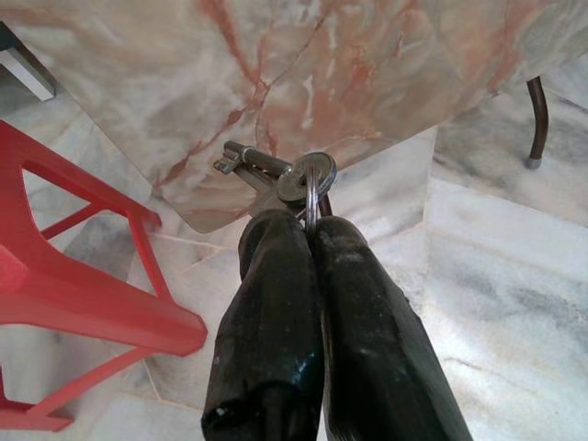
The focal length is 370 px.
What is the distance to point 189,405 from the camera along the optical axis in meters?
0.70

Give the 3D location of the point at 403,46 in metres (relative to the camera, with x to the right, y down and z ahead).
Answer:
(0.128, -0.198, 0.427)

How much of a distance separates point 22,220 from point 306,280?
0.48 meters

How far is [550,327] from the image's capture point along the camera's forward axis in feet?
2.23

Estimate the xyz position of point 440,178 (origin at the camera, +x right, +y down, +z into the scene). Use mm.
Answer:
(332, -88, 836)

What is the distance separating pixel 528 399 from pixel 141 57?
0.77m

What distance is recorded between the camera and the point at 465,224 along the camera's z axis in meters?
0.78

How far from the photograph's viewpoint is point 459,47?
470 mm

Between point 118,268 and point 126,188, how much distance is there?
213mm

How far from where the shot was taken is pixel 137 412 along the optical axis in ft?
2.32

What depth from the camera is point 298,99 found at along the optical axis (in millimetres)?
424

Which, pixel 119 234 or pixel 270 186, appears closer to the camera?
pixel 270 186

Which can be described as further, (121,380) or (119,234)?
(119,234)

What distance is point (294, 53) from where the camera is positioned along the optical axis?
37.1 cm

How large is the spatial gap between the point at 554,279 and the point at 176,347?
72.9cm

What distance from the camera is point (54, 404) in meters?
0.62

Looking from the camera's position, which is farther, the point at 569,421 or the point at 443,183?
the point at 443,183

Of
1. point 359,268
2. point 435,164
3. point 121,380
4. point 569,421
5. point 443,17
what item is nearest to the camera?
point 359,268

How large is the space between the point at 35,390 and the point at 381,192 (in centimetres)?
84.3

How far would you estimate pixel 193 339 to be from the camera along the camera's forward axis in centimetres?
71.0

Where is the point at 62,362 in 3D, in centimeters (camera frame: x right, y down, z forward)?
(-48.6, 30.6, 78.5)

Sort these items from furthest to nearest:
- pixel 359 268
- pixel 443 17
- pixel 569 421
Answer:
pixel 569 421, pixel 443 17, pixel 359 268

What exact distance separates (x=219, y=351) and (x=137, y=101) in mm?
335
